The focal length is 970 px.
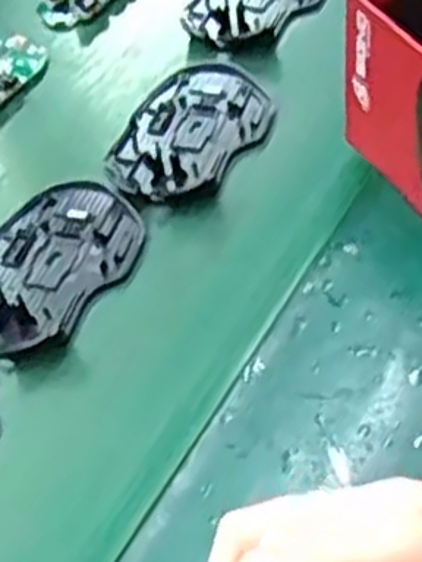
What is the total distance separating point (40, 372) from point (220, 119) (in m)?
0.19

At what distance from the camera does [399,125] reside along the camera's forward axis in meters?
0.45

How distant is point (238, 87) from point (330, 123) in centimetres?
7.1

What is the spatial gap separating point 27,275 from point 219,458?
0.480 ft

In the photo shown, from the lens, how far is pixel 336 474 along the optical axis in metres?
0.38

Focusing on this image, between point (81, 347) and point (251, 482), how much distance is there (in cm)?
11.2

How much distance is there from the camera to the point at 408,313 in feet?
1.38

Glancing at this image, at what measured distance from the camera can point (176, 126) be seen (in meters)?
0.54

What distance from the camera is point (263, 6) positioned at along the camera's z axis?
61.2cm

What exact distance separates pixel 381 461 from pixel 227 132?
225 mm

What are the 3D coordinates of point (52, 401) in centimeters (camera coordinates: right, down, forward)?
(-6.9, 5.3, 42.8)

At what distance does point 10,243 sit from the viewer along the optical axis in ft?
1.61

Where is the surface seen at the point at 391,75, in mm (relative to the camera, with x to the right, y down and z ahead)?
(82, -92, 440)

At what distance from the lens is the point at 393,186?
0.47 m

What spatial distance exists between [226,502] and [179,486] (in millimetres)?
19

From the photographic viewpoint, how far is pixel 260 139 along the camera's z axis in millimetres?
522

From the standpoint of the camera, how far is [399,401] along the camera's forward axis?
39.1cm

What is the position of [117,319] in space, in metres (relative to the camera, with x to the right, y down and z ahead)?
(-0.043, 0.019, 0.456)
